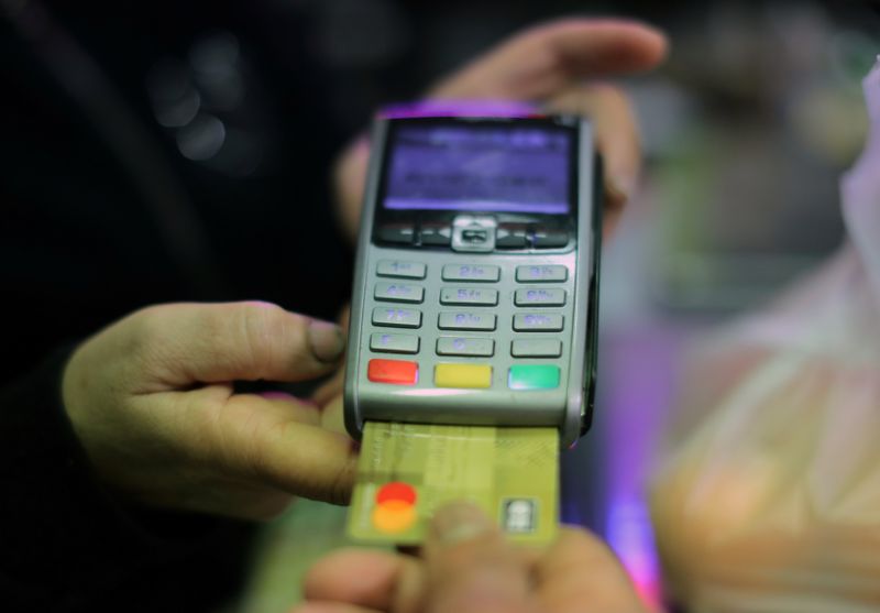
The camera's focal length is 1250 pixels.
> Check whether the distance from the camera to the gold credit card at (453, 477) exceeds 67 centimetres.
No.
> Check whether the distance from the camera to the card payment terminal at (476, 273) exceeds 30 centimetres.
Yes.
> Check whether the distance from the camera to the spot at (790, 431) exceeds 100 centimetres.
No.
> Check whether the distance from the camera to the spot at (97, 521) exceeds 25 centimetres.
Yes.
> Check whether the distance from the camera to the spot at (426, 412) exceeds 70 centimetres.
No.
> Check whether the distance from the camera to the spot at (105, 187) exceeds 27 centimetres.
Yes.
